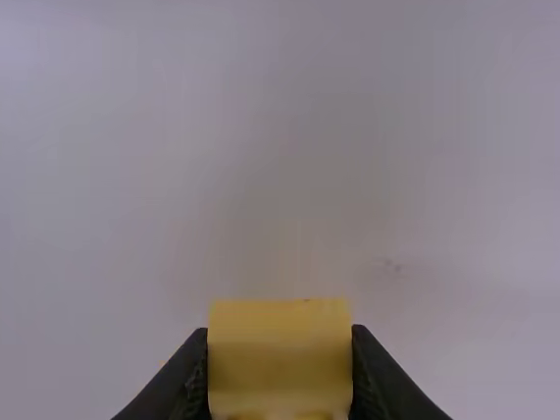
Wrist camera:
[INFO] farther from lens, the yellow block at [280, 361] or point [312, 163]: Point [312, 163].
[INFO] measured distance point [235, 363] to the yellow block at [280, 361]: 0.9 centimetres.
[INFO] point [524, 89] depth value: 10.8 centimetres.
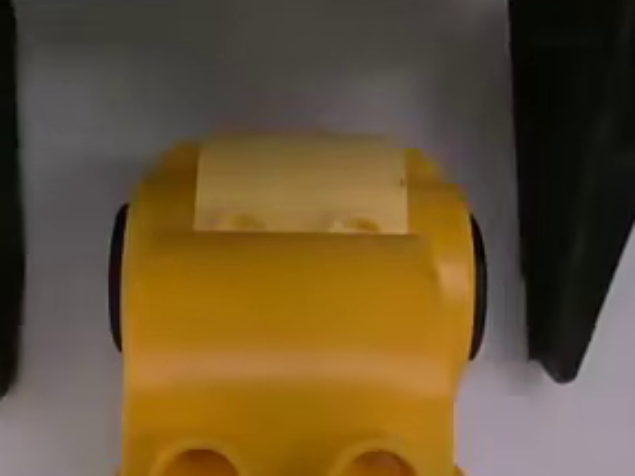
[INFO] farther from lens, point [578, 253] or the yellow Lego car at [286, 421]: Point [578, 253].
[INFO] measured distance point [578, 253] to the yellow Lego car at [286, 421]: 6.9 centimetres.
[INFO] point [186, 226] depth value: 10.2 centimetres.
